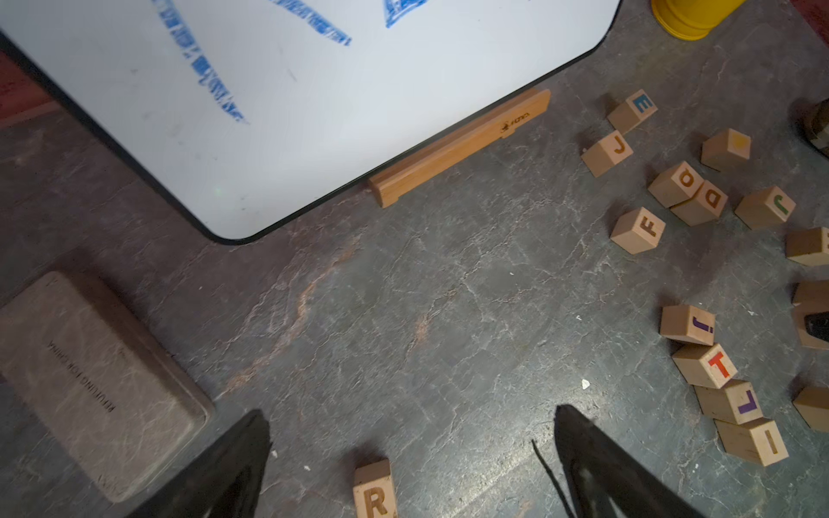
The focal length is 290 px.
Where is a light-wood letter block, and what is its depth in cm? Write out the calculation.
Location: (752, 441)
Endpoints: (750, 421), (752, 461)
Apparent span = √((752 − 750)² + (461 − 421)²) = 40 px
True span ≈ 3.4 cm
Distance from the camera = focal length × true span / apparent span = 290 × 3.4 / 40 = 24.6 cm
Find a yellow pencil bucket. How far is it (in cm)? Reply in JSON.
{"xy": [689, 18], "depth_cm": 37.1}
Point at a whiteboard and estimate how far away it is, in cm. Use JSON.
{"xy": [257, 99], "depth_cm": 16.7}
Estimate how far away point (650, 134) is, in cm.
35.5
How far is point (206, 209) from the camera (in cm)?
19.2
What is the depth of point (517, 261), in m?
0.302
